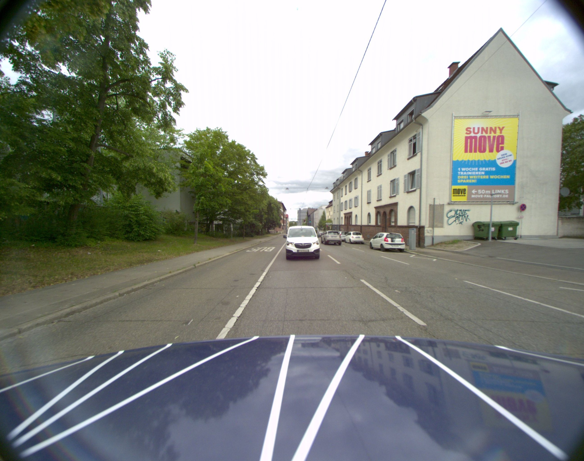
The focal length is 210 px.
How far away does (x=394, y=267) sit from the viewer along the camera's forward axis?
9355 millimetres

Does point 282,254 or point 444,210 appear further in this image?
point 444,210

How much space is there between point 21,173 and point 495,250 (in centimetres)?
2243

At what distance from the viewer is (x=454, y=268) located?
9.50m

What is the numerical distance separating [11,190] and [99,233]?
4.92 m

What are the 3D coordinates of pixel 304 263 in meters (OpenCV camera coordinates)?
(0.60, 1.56, 10.50)

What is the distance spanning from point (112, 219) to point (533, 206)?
29340 mm

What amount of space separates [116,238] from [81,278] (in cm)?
618

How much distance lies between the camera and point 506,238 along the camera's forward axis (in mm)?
15453

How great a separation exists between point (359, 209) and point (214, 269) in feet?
94.8

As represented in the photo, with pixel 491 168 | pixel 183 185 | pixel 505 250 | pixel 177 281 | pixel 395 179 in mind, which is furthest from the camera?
pixel 395 179

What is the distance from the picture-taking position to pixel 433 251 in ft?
50.8

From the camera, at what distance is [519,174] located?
16.1m

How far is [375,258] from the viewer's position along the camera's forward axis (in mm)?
12513

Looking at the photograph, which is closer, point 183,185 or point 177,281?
point 177,281

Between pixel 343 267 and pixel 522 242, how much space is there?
51.6ft

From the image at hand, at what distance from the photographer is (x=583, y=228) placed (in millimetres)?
16196

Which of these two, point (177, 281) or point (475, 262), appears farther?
point (475, 262)

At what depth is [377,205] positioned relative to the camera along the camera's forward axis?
26.2 meters

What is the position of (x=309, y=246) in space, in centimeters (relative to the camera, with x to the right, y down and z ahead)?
(85, 71, 1094)

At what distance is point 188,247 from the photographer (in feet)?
48.9

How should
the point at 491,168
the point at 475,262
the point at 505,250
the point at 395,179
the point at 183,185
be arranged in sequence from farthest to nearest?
the point at 395,179
the point at 183,185
the point at 491,168
the point at 505,250
the point at 475,262

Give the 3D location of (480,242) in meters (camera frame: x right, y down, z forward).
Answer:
(14.20, 0.76, 15.59)
